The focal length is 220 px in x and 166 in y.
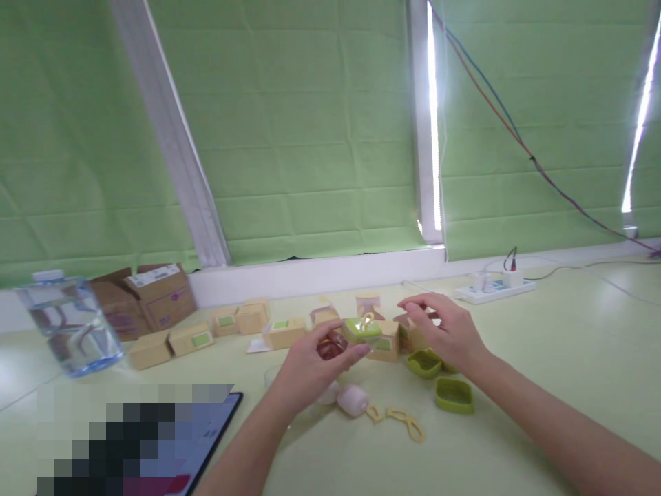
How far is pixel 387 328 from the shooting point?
0.378 meters

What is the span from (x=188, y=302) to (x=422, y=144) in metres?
1.007

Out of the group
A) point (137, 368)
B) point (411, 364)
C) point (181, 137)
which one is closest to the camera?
point (411, 364)

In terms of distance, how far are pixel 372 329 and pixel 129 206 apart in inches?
38.16

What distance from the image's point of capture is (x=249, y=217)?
82.8cm

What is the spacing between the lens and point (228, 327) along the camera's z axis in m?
0.536

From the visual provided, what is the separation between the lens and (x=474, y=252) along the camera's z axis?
0.731 m

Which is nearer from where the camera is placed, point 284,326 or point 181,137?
point 284,326

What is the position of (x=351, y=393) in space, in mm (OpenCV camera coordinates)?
(28, 250, 286)

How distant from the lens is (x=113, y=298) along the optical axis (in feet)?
1.807

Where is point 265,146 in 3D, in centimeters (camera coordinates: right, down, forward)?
(-20.6, -43.3, 75.4)

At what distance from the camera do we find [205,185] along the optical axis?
764 mm

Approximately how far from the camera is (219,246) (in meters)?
0.797

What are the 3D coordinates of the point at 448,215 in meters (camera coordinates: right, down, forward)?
(0.394, -0.141, 0.718)

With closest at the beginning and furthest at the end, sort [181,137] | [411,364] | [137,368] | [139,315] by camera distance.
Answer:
[411,364], [137,368], [139,315], [181,137]

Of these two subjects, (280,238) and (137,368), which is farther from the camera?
(280,238)

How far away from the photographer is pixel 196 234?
78.3cm

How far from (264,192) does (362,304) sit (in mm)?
613

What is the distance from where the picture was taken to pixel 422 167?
763 mm

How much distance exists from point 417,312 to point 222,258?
2.351 ft

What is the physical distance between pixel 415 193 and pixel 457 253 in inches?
12.92

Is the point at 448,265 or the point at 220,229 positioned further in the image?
the point at 220,229

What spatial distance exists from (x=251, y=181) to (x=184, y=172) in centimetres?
18.5
